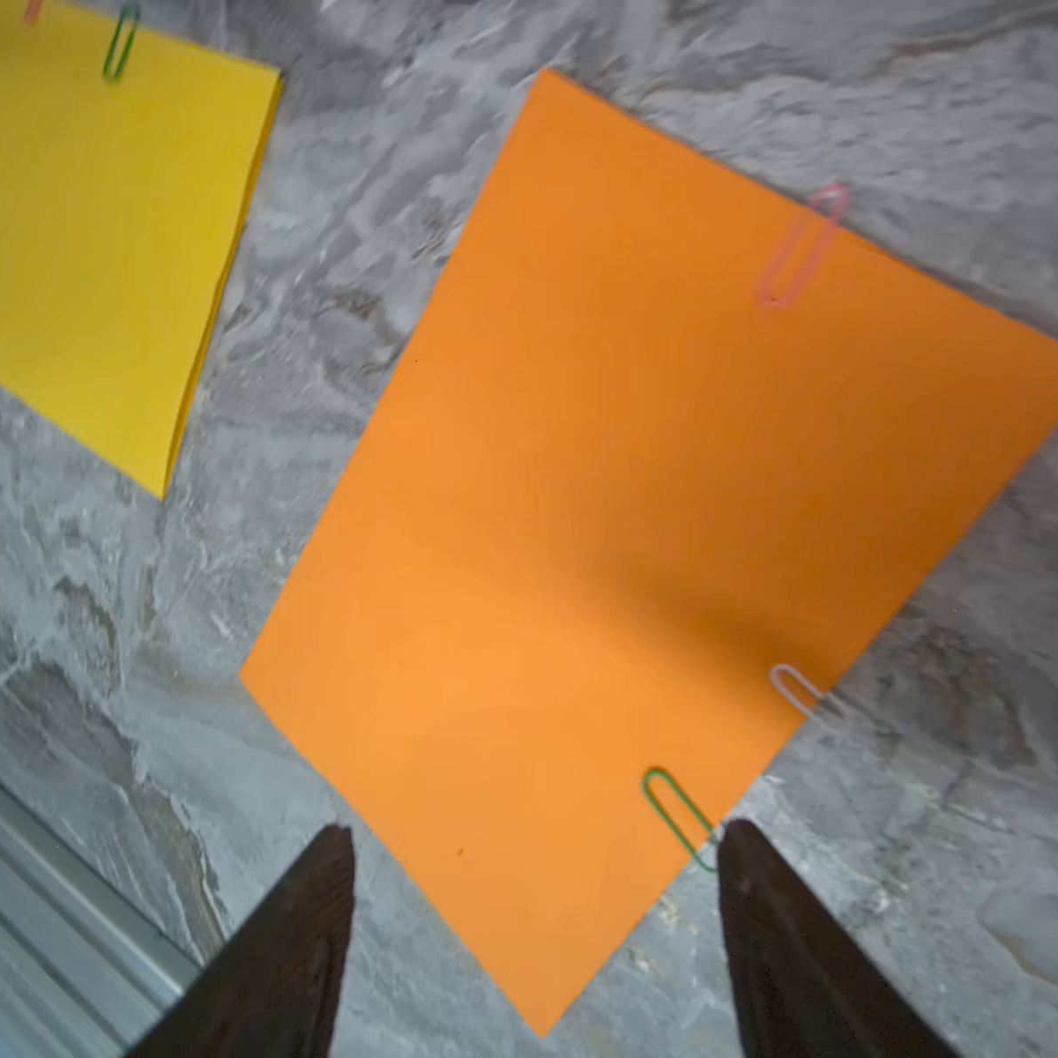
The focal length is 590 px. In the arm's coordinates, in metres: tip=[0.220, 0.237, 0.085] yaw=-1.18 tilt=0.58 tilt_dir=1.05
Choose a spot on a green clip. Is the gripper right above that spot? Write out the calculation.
Green clip: at (653, 773)
Spot straight below the gripper: (642, 714)
Gap right in the image ≈ 0.003 m
Gap up in the image ≈ -0.015 m
Image right, in the arm's axes = (cos(yaw), sin(yaw)) = (cos(-1.18), sin(-1.18)) = (0.381, -0.925)
Image up, in the arm's axes = (-sin(yaw), cos(yaw)) = (0.925, 0.381)
Move = gap right · image right + gap up · image up = 0.003 · (0.381, -0.925) + (-0.015) · (0.925, 0.381) = (-0.013, -0.008) m
New position = tip + move = (0.220, 0.237) + (-0.013, -0.008) = (0.207, 0.229) m
Length of the move = √((-0.013)² + (-0.008)²) = 0.015 m
Lined up (within 0.02 m)? 0.015 < 0.02, so yes
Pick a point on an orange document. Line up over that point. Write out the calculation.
Orange document: at (659, 487)
Spot straight below the gripper: (642, 714)
Gap right in the image ≈ 0.004 m
Gap up in the image ≈ 0.058 m
Image right, in the arm's axes = (cos(yaw), sin(yaw)) = (cos(-1.18), sin(-1.18)) = (0.381, -0.925)
Image up, in the arm's axes = (-sin(yaw), cos(yaw)) = (0.925, 0.381)
Move = gap right · image right + gap up · image up = 0.004 · (0.381, -0.925) + 0.058 · (0.925, 0.381) = (0.055, 0.018) m
New position = tip + move = (0.220, 0.237) + (0.055, 0.018) = (0.275, 0.255) m
Length of the move = √(0.055² + 0.018²) = 0.058 m
Lined up before moving (within 0.02 m)? 0.058 ≥ 0.02, so no
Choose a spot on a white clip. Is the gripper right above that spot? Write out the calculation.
White clip: at (782, 670)
Spot straight below the gripper: (642, 714)
Gap right in the image ≈ 0.036 m
Gap up in the image ≈ 0.014 m
Image right, in the arm's axes = (cos(yaw), sin(yaw)) = (cos(-1.18), sin(-1.18)) = (0.381, -0.925)
Image up, in the arm's axes = (-sin(yaw), cos(yaw)) = (0.925, 0.381)
Move = gap right · image right + gap up · image up = 0.036 · (0.381, -0.925) + 0.014 · (0.925, 0.381) = (0.027, -0.028) m
New position = tip + move = (0.220, 0.237) + (0.027, -0.028) = (0.247, 0.209) m
Length of the move = √(0.027² + (-0.028)²) = 0.039 m
Lined up (within 0.02 m)? 0.039 ≥ 0.02, so no
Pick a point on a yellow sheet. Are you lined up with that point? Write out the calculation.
Yellow sheet: at (83, 182)
Spot straight below the gripper: (642, 714)
Gap right in the image ≈ -0.228 m
Gap up in the image ≈ 0.175 m
Image right, in the arm's axes = (cos(yaw), sin(yaw)) = (cos(-1.18), sin(-1.18)) = (0.381, -0.925)
Image up, in the arm's axes = (-sin(yaw), cos(yaw)) = (0.925, 0.381)
Move = gap right · image right + gap up · image up = -0.228 · (0.381, -0.925) + 0.175 · (0.925, 0.381) = (0.075, 0.278) m
New position = tip + move = (0.220, 0.237) + (0.075, 0.278) = (0.295, 0.515) m
Length of the move = √(0.075² + 0.278²) = 0.288 m
Lined up (within 0.02 m)? 0.288 ≥ 0.02, so no
